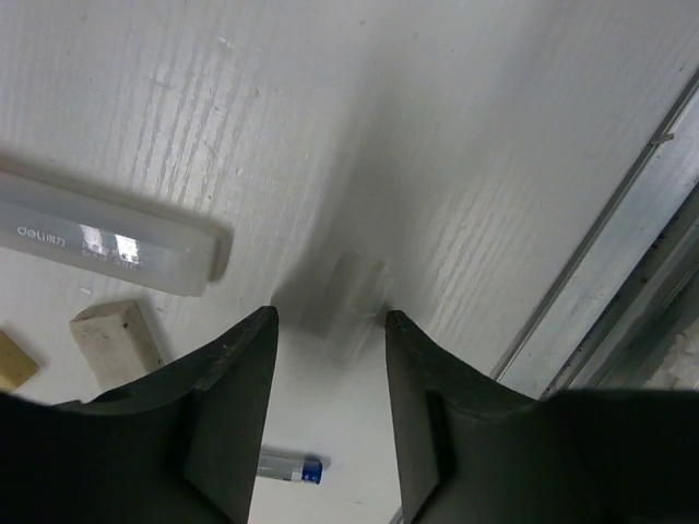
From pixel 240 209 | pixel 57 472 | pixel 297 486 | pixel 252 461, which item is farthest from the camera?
pixel 297 486

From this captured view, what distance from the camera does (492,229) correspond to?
136 millimetres

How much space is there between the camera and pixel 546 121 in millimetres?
122

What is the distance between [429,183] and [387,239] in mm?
22

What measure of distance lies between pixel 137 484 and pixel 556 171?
13.0cm

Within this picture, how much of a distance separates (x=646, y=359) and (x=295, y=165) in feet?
0.480

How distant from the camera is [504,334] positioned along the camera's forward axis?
15.1 cm

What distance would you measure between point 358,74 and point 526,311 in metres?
0.095

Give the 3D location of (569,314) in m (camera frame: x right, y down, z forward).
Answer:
(0.082, 0.017, 0.155)

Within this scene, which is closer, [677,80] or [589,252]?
[677,80]

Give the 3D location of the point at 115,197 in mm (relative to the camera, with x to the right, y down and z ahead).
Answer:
(-74, -23, 136)

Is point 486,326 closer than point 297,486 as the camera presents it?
Yes

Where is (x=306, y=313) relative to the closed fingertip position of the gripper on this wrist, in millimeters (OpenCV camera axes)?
(-8, -1, 1)

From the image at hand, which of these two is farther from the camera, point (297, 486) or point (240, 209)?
point (297, 486)

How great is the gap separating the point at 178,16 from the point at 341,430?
0.152 meters

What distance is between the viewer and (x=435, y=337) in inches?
6.02

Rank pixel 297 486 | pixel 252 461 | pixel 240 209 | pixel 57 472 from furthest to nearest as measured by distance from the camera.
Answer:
1. pixel 297 486
2. pixel 240 209
3. pixel 252 461
4. pixel 57 472

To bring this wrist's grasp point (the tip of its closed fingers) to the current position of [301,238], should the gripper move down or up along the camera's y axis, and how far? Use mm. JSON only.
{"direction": "up", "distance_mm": 27}

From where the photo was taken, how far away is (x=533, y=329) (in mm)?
153

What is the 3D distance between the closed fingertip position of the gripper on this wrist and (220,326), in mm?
40

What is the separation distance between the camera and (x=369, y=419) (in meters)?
0.169

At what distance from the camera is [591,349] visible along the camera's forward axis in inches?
6.39

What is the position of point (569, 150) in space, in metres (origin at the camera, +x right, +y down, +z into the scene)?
(0.066, -0.035, 0.125)

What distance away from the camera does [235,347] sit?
0.104 meters

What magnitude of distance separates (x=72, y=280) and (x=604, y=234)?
0.187 m

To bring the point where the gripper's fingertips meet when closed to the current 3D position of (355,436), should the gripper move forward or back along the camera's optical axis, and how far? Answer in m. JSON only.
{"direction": "forward", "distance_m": 0.023}

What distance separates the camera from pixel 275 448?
177mm
